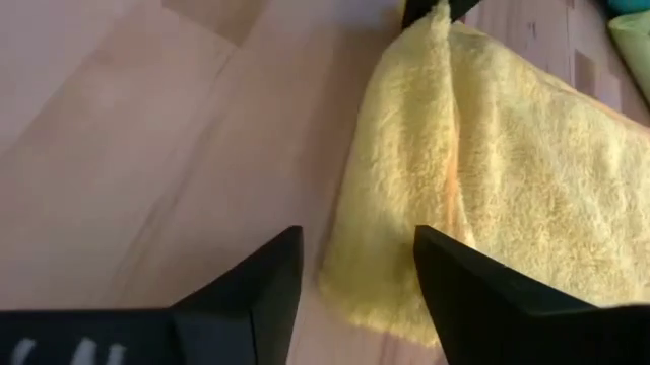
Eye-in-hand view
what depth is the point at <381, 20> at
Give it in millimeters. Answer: I'd say 151 mm.
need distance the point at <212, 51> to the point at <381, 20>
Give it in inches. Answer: I get 3.2 in.
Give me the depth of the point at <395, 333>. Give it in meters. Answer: About 0.108 m from the camera.
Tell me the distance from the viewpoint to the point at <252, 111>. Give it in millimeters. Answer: Roughly 114 mm from the viewpoint.
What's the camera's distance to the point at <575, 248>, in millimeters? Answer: 136 mm from the camera.
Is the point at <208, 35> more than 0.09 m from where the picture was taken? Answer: yes
